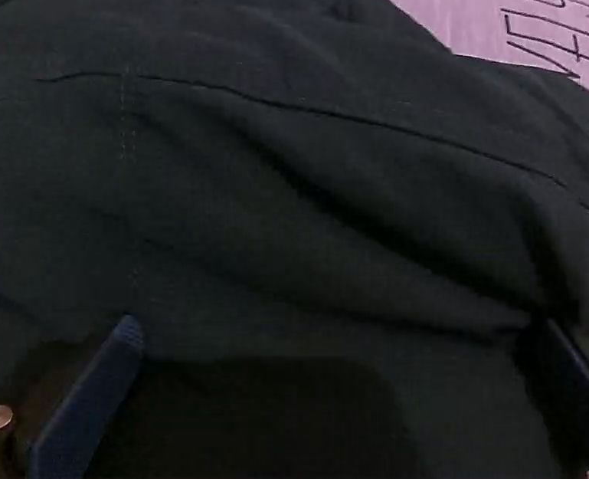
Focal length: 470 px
Depth of the point at [410, 384] from the viewer?
About 11.8 cm.
Using depth, how far is the point at [413, 339] from the point at [175, 470]?
Close to 7.1 cm.
Need depth of the point at [326, 350] from the camera.
12.1 cm.
distance camera the point at [551, 188]
10.9 cm from the camera.
Is the point at [51, 140] less than 20 cm away from where the picture was taken?
Yes.
Range to the point at [175, 470]?
10.7 cm or so.
